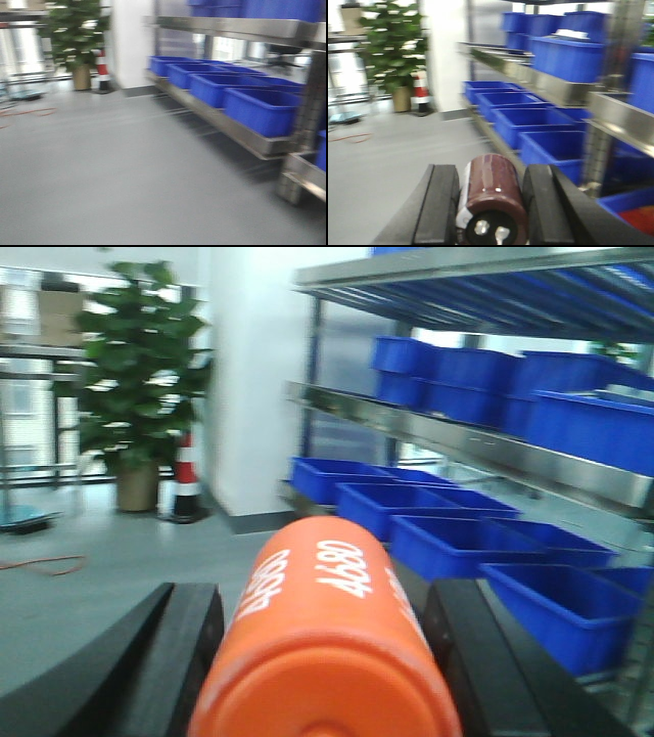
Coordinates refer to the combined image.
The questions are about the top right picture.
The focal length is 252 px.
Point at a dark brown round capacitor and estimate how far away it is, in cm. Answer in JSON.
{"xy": [493, 191], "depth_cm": 10.1}
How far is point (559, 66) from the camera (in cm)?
100.3
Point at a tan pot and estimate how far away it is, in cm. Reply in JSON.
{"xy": [402, 99], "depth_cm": 267.6}
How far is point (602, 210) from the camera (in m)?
0.090
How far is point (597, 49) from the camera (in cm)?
92.6
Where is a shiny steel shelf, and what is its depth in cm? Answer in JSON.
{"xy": [552, 84], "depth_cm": 99.7}
